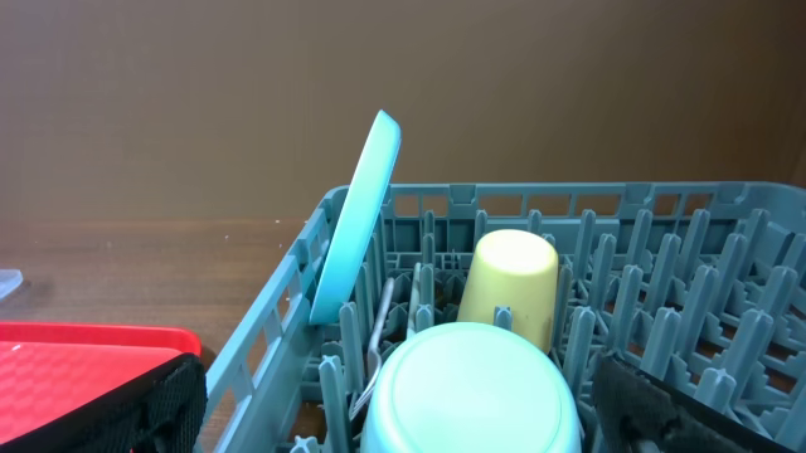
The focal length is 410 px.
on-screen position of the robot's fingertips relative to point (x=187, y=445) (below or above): above
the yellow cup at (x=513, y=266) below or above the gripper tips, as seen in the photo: above
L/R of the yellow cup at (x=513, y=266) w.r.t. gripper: right
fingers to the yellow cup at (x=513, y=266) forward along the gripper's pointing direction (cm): 17
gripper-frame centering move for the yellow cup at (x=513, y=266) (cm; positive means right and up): 8, -7
